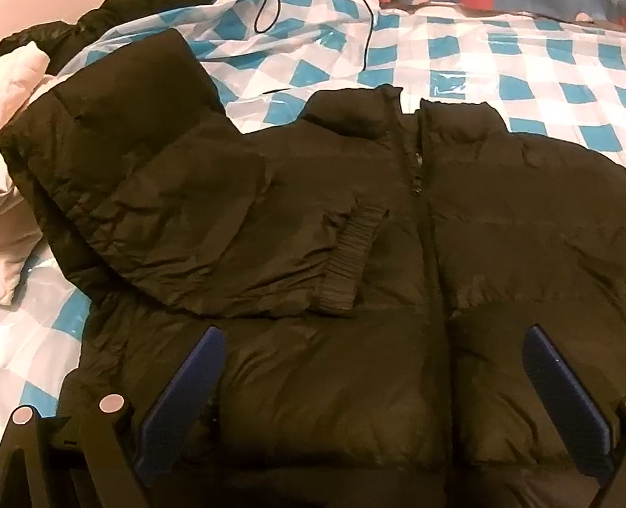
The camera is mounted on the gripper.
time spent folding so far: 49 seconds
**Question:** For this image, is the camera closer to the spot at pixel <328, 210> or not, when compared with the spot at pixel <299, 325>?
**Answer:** no

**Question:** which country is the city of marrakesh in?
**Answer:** morocco

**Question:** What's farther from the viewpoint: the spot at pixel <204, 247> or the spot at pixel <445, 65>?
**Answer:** I think the spot at pixel <445, 65>.

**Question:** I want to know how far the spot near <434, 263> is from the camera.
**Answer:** Estimated at 0.264 metres.

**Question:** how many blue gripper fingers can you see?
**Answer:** there are two blue gripper fingers.

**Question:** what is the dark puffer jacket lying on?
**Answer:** it's lying on a checked cover in blue and white.

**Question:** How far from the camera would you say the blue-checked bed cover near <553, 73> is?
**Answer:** 0.450 metres, roughly.

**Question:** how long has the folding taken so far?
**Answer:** it has taken 49 seconds so far.

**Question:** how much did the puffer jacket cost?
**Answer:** i can't tell the price of the jacket from a photo.

